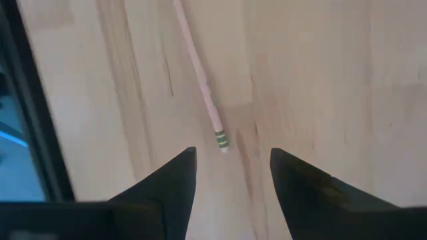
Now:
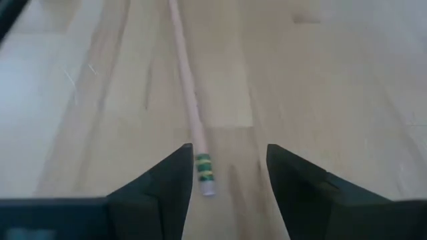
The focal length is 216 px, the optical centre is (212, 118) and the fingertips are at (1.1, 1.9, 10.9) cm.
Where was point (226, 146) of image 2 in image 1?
[234, 121]
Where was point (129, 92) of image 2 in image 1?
[156, 83]
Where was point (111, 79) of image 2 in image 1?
[138, 72]
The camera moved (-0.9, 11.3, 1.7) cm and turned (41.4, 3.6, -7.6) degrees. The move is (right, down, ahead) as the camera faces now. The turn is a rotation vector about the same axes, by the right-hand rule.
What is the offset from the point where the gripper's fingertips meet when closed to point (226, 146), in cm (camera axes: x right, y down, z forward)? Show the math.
Same point in image 1: (234, 121)
Lens distortion: small
Without the rotation = (234, 121) rotated by (-41.4, -3.6, 7.6) degrees = (211, 316)
Disparity in y = 316 − 146 = 170 px
Pixels from centre = 316 − 118 = 198 px
Depth = (focal length × move down − pixels from centre × move ahead) ÷ disparity = (216 × 11.3 − 198 × 1.7) ÷ 170 = (2440.8 − 336.6) ÷ 170 = 2104.2 ÷ 170 = 12.4 cm
Right of the camera = (x − centre x) × depth ÷ focal length = (226 − 212) × 12.4 ÷ 216 = 0.8 cm
Down from the camera = (y − centre y) × depth ÷ focal length = (146 − 118) × 12.4 ÷ 216 = 1.6 cm
Offset = (right, down, depth) − fingertips = (0.8, 1.6, 12.4) − (1.1, 1.9, 10.9) = (-0.3, -0.3, 1.5) cm
Would the fingertips close on that exact spot? maybe
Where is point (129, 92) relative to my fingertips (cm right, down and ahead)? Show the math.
Same point in image 1: (156, 83)
Lens distortion: small
Without the rotation = (156, 83) rotated by (-41.4, -3.6, 7.6) degrees = (125, 244)
Disparity in y = 244 − 92 = 152 px
Pixels from centre = 244 − 118 = 126 px
Depth = (focal length × move down − pixels from centre × move ahead) ÷ disparity = (216 × 11.3 − 126 × 1.7) ÷ 152 = (2440.8 − 214.2) ÷ 152 = 2226.6 ÷ 152 = 14.6 cm
Right of the camera = (x − centre x) × depth ÷ focal length = (129 − 212) × 14.6 ÷ 216 = -5.6 cm
Down from the camera = (y − centre y) × depth ÷ focal length = (92 − 118) × 14.6 ÷ 216 = -1.8 cm
Offset = (right, down, depth) − fingertips = (-5.6, -1.8, 14.6) − (1.1, 1.9, 10.9) = (-6.7, -3.7, 3.7) cm
Would the fingertips close on that exact spot? no
